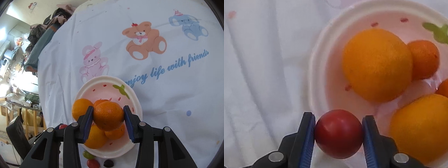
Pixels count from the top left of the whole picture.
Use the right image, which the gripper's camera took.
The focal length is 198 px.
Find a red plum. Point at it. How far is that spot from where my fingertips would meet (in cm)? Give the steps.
Where the fingertips would meet: pixel (337, 122), depth ≈ 13.1 cm
Red plum: pixel (339, 133), depth ≈ 10.5 cm
Ahead = object depth − fingertip depth = 10.5 − 13.1 = -2.6 cm
Right of the fingertips ≈ 0.1 cm
Down from the fingertips ≈ 0.0 cm
Straight-line distance = √(ahead² + right² + down²) = √((-2.6)² + 0.1² + 0.0²) = 2.6 cm
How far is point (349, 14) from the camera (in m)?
0.19
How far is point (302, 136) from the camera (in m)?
0.09
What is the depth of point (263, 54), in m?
0.17
